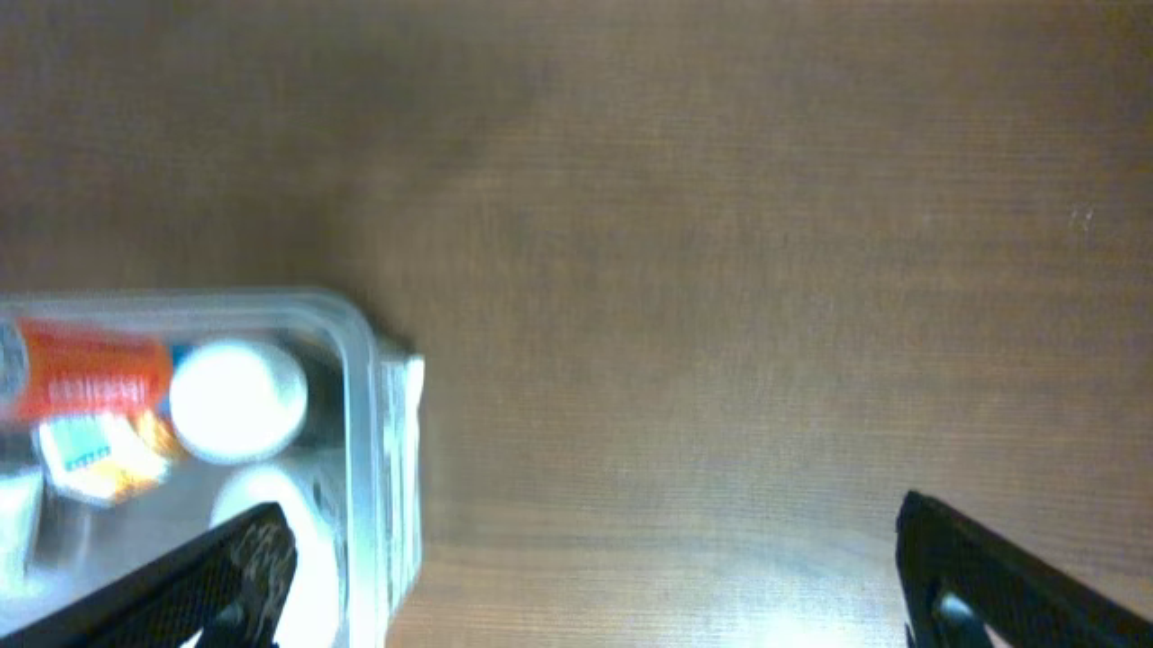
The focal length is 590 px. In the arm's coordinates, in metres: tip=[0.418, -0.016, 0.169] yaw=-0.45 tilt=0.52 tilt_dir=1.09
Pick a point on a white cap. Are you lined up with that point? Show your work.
White cap: pixel (238, 393)
Going straight down, the gripper lands at: (565, 432)
Error right in the picture: about -0.089 m
Error up in the picture: about 0.020 m
Picture right, in the arm's axes = (cos(yaw), sin(yaw)) = (cos(-0.45), sin(-0.45)) = (0.900, -0.435)
Picture up, in the arm's axes = (-sin(yaw), cos(yaw)) = (0.435, 0.900)
Move = error right * picture right + error up * picture up = -0.089 * (0.900, -0.435) + 0.020 * (0.435, 0.900) = (-0.071, 0.057) m
New position = tip + move = (0.418, -0.016) + (-0.071, 0.057) = (0.347, 0.041) m
Length of the move = sqrt((-0.071)^2 + 0.057^2) = 0.091 m
Lined up (within 0.02 m)? 0.091 >= 0.02, so no
